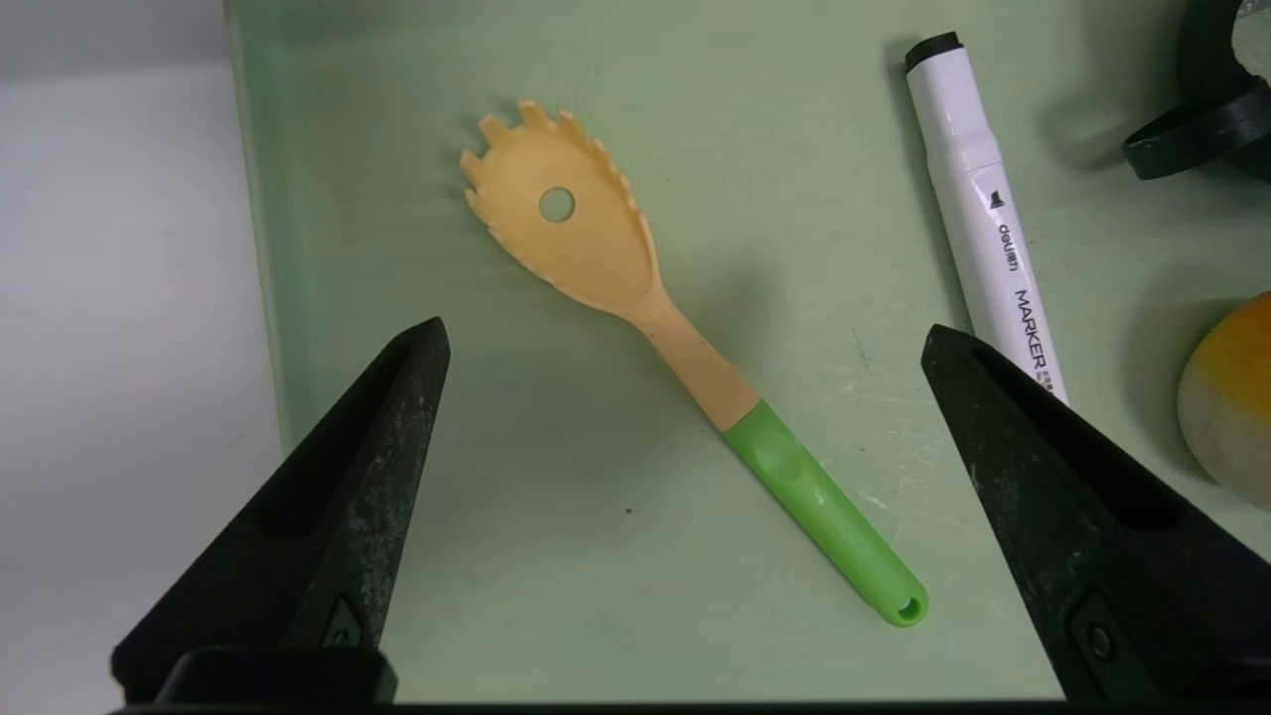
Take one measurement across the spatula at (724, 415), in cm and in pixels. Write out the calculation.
Actual size ~ 17.4 cm
Endpoints: (488, 115), (884, 618)
Size in the image = sqrt((884 - 488)**2 + (618 - 115)**2) = 640 px
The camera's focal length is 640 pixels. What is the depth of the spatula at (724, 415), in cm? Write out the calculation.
Depth = focal length * actual size / size in the image = 640 * 17.4 / 640 = 17.4 cm
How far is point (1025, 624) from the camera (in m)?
0.184
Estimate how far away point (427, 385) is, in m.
0.112
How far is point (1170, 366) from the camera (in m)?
0.182
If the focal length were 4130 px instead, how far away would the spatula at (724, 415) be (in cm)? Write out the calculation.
Depth = focal length * actual size / size in the image = 4130 * 17.4 / 640 = 112.3 cm
